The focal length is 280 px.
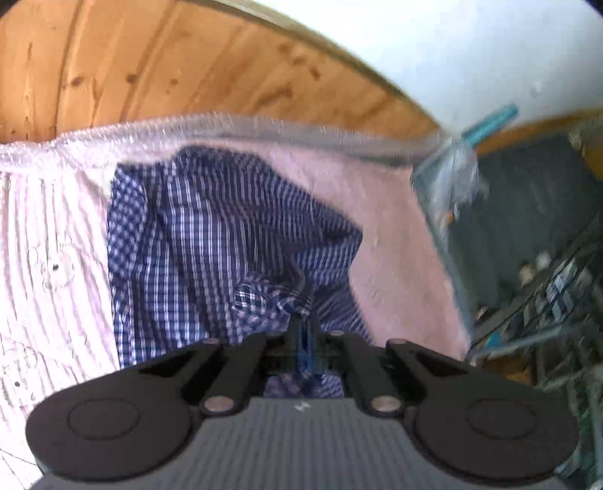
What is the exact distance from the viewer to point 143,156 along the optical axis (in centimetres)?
27.8

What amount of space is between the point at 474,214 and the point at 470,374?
2135 mm

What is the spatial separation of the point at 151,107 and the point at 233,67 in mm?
109

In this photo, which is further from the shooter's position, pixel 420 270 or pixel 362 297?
pixel 420 270

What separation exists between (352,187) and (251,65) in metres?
0.358

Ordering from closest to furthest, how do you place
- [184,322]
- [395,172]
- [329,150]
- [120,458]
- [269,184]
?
[120,458] → [184,322] → [269,184] → [329,150] → [395,172]

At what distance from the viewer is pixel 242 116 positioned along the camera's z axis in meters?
0.362

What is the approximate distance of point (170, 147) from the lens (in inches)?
12.04

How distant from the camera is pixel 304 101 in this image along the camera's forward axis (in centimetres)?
40.0

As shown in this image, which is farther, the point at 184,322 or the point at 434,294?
the point at 434,294

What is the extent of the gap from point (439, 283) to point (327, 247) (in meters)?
0.495

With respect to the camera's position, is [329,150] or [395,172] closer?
[329,150]

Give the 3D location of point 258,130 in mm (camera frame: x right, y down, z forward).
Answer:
(-69, -191, 399)

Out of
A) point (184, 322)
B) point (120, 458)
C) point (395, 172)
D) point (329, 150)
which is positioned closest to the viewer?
point (120, 458)

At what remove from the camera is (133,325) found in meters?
0.225

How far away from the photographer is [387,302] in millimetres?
532

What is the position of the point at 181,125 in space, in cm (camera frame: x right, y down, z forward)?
(-15.3, -16.2, 30.3)

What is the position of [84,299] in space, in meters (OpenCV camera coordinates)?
(-0.211, 0.044, 0.208)

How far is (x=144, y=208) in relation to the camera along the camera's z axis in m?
0.263

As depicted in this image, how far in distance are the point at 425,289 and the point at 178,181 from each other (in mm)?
628

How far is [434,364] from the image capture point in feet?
0.250

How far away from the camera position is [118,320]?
222mm

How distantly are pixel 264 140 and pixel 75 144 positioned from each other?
28.7 cm
